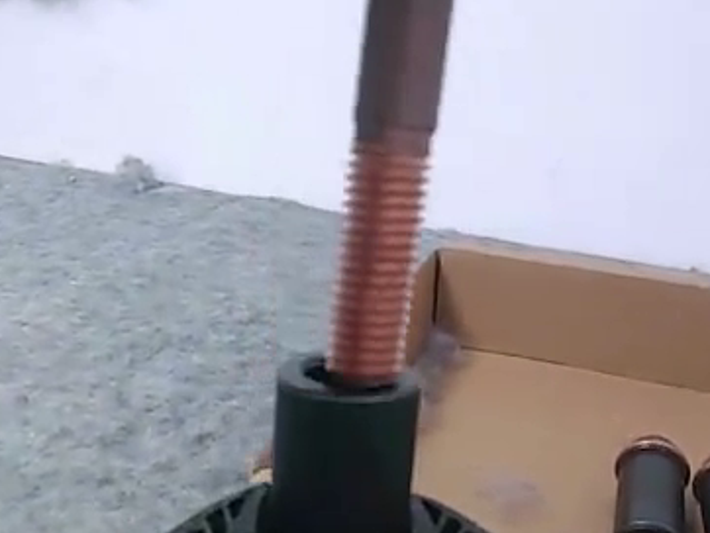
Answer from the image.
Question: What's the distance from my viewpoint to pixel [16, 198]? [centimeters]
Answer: 51.0 cm.

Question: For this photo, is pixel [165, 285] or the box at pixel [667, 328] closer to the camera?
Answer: The box at pixel [667, 328].

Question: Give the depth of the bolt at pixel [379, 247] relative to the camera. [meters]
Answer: 0.109 m.

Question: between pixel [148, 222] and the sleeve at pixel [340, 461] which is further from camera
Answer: Pixel [148, 222].

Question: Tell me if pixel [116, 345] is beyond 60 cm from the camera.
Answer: No.

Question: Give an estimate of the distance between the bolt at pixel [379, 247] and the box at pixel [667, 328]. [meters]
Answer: 0.239 m.

